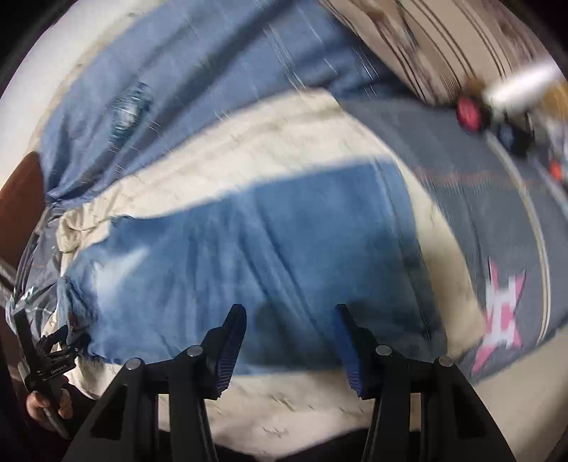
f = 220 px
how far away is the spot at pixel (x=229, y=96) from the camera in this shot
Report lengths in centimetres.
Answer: 35.2 centimetres.
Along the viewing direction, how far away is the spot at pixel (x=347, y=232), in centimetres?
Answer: 16.6 centimetres.
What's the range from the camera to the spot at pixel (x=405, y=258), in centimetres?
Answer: 14.7 centimetres.
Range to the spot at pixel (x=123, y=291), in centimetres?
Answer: 21.3 centimetres.
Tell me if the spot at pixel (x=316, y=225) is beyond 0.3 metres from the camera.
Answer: No.
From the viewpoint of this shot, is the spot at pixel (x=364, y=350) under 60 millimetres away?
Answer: No.
